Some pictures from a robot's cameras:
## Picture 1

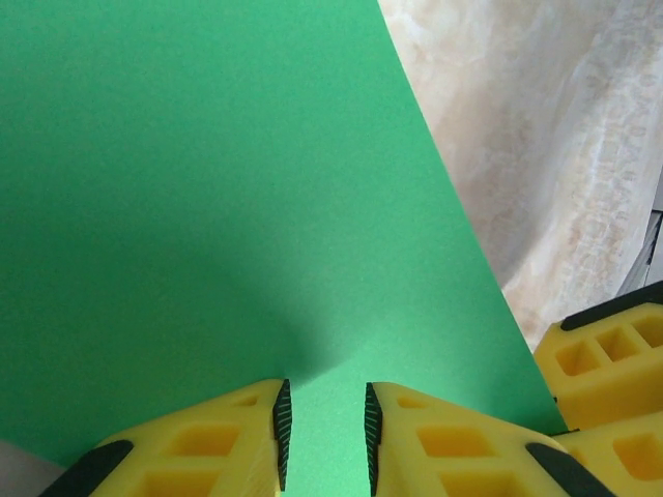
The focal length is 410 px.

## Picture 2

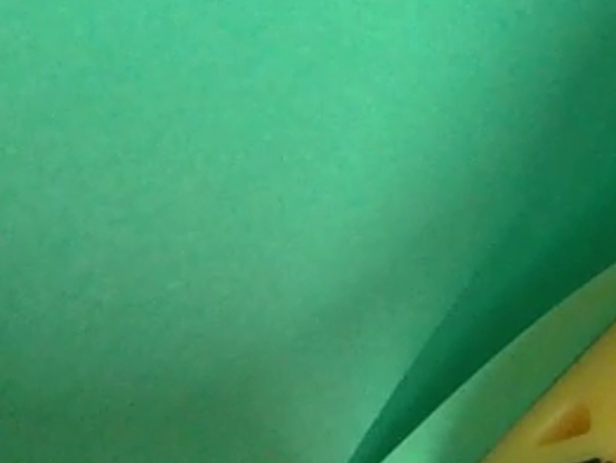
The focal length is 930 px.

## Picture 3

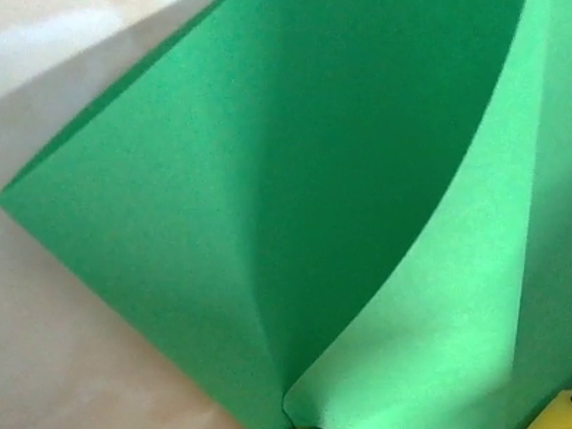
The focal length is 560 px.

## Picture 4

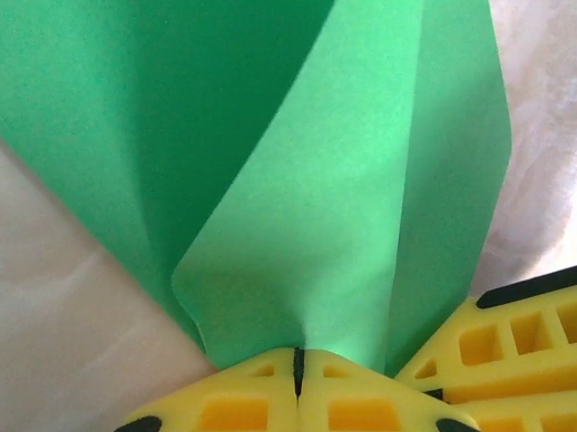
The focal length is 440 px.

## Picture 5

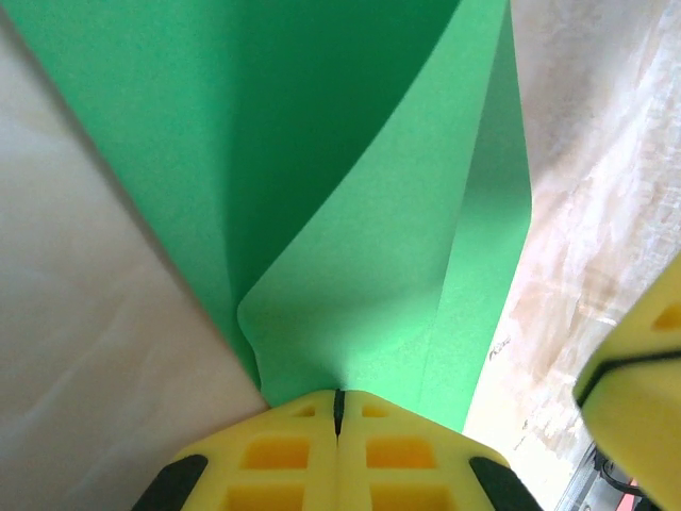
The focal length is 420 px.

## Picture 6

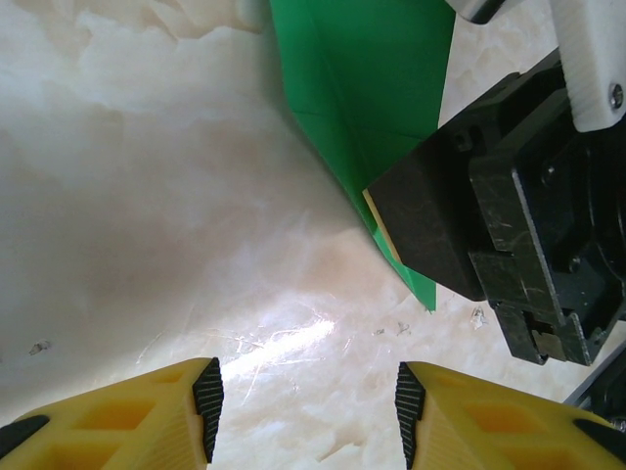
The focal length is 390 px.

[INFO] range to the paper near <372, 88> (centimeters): 15.8
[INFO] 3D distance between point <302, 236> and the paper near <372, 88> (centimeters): 6.8
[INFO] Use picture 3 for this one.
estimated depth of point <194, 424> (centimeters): 8.0
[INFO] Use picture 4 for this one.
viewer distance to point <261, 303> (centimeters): 8.2
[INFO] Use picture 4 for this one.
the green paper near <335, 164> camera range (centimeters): 8.1
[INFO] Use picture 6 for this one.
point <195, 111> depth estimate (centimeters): 13.8
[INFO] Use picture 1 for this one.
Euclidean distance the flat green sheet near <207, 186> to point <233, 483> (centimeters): 4.5
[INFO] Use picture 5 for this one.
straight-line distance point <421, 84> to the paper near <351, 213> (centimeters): 3.0
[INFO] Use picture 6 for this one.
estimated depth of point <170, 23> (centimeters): 13.3
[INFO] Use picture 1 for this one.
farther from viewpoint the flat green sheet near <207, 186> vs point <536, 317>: point <536, 317>
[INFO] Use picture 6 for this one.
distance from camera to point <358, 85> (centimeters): 16.1
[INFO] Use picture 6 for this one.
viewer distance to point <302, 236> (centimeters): 16.3
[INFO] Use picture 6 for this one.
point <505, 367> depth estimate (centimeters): 24.6
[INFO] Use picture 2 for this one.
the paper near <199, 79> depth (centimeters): 6.5
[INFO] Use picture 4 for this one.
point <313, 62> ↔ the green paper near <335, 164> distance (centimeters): 1.9
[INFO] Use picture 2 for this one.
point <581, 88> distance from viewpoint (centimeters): 9.1
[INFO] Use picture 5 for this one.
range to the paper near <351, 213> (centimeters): 7.9
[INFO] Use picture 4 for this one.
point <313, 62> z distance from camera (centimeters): 7.3
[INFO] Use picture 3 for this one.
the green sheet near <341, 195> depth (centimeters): 7.7
